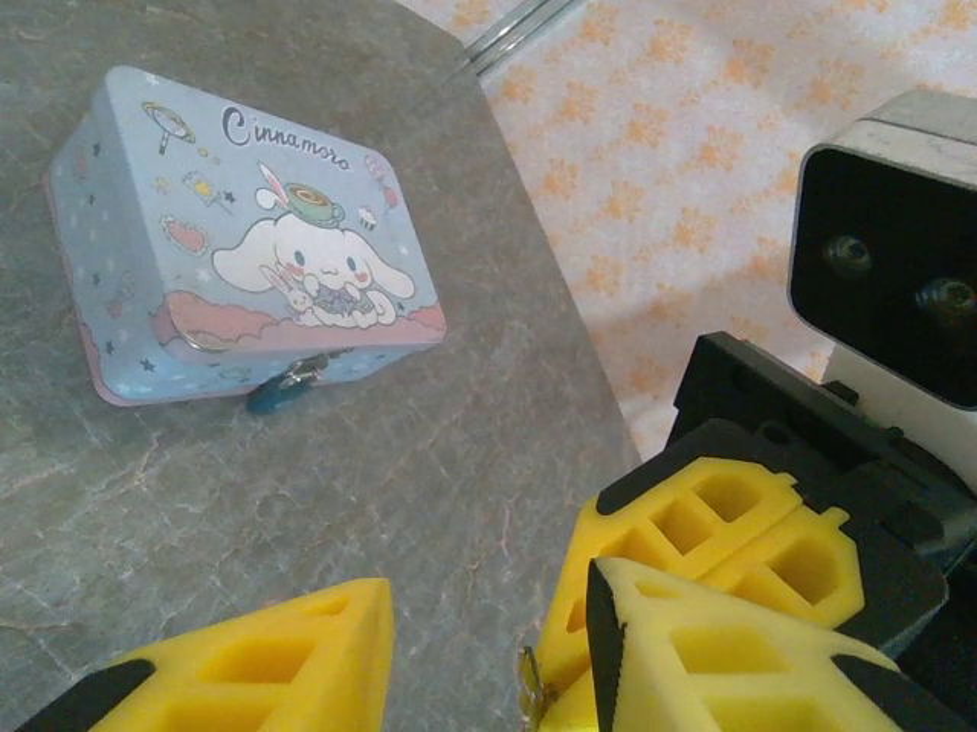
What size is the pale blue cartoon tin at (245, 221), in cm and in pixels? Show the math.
Actual size: about 18.4 cm
Edges: (66, 264), (398, 185)
Size in the image = sqrt((398 - 66)^2 + (264 - 185)^2) = 341 px
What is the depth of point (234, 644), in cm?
7.1
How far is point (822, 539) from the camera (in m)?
0.11
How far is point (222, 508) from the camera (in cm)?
28.9
